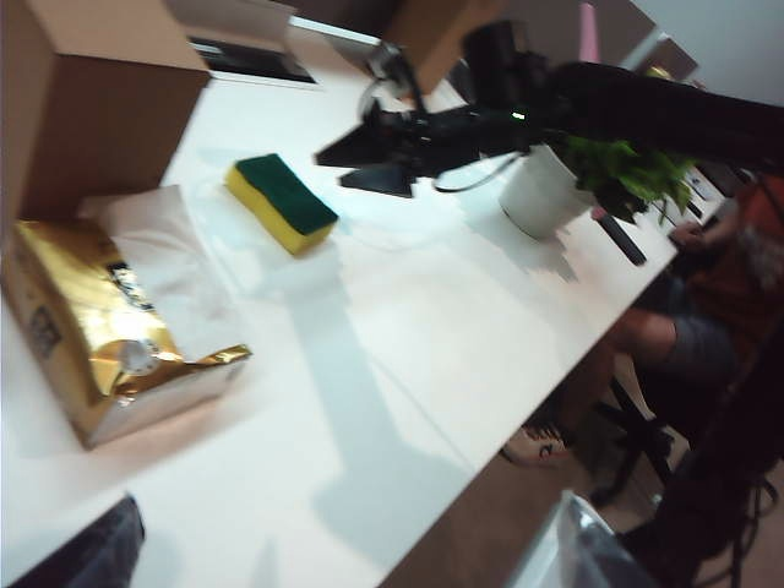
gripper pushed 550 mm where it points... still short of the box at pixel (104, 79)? No
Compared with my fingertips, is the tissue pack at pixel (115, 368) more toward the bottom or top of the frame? The tissue pack at pixel (115, 368) is nearer the top of the frame than the fingertips.
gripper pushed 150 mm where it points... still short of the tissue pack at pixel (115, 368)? Yes
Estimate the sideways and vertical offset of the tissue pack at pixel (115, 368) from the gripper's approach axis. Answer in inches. In the end effector's frame, pointing the fingers straight at the tissue pack at pixel (115, 368) calls for a shift of 6.1 in left and 4.3 in down.
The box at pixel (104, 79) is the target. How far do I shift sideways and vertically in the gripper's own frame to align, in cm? The sideways and vertical offset from the gripper's axis to the box at pixel (104, 79) is 15.3 cm left and 3.6 cm up.
